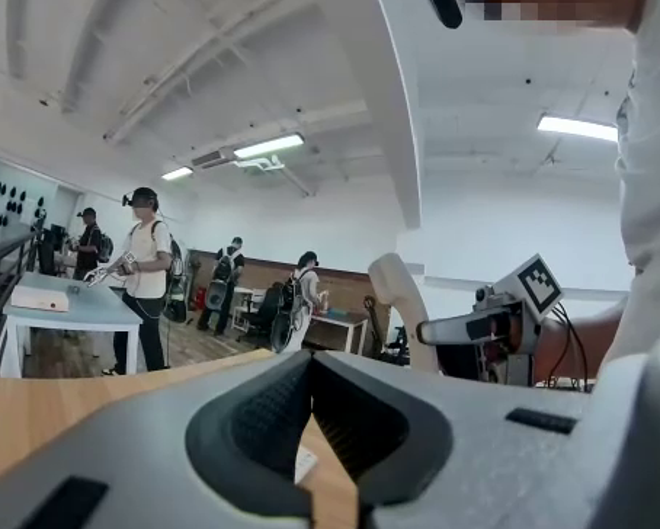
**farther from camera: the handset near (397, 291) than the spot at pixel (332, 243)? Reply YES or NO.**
NO

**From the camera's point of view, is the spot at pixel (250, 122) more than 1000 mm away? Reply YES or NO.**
YES

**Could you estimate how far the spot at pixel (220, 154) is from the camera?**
Depth: 285.2 cm.

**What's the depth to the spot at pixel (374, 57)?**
The depth is 71.2 cm.

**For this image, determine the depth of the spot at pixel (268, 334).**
Around 356.7 cm.

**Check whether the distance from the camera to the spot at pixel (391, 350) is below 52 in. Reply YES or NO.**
NO

